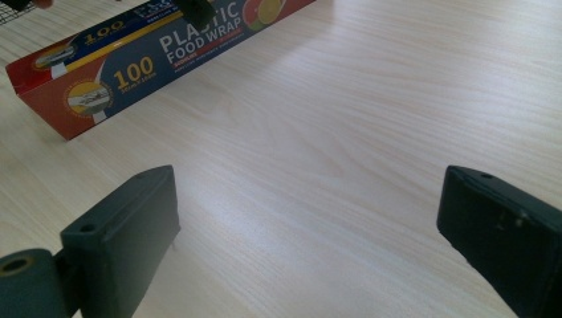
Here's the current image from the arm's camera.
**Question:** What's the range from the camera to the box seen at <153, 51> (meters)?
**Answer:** About 0.255 m.

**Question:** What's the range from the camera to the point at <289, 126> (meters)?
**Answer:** About 0.232 m.

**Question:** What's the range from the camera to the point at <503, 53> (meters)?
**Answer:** About 0.259 m.

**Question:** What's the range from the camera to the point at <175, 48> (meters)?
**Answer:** About 0.266 m.

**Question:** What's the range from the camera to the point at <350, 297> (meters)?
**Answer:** About 0.157 m.

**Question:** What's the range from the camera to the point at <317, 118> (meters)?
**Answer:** About 0.235 m.

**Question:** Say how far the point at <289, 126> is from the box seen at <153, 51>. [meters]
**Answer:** Roughly 0.141 m in a straight line.

